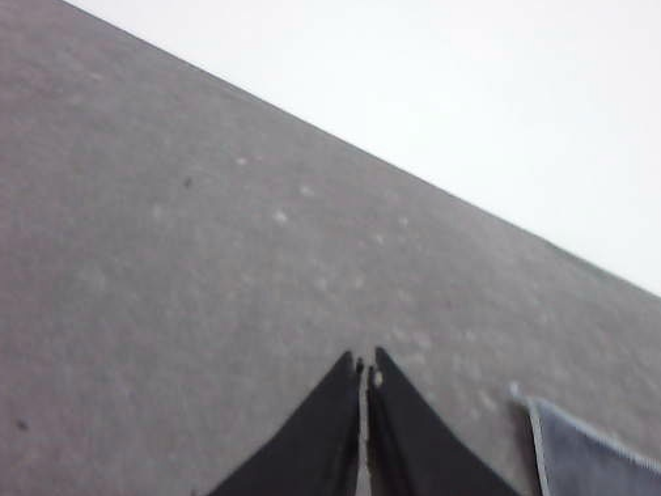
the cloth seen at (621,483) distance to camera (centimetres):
40.6
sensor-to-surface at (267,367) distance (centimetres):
33.9
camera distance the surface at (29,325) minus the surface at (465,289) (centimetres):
-26.1
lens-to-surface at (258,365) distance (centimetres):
33.7
